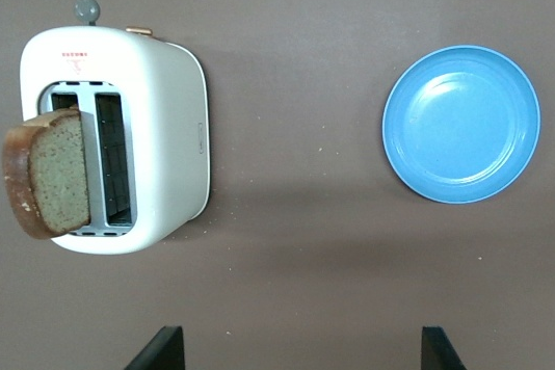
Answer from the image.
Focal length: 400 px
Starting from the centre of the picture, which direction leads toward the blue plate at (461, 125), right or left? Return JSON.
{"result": "right"}

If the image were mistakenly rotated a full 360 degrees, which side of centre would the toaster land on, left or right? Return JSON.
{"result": "left"}

